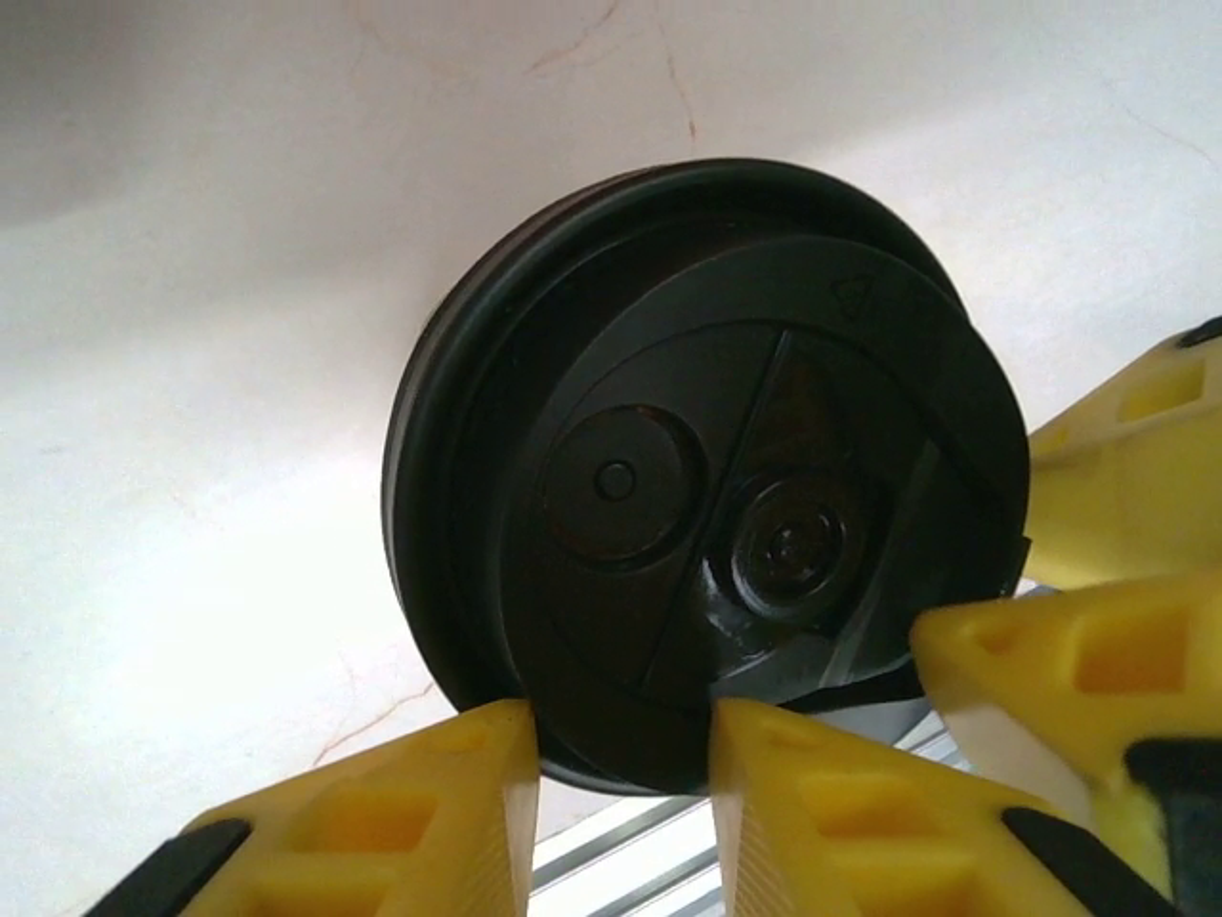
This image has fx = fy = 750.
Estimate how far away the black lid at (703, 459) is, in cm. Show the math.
Physical span ≈ 7.7 cm
Opposite edges: (403, 603), (972, 332)
Span in the image = √((972 - 403)² + (603 - 332)²) = 630 px
Depth = focal length · physical span / span in the image = 750 · 7.7 / 630 = 9.2 cm
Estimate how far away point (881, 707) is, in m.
0.10
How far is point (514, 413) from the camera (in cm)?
8.3
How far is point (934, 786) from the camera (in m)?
0.07
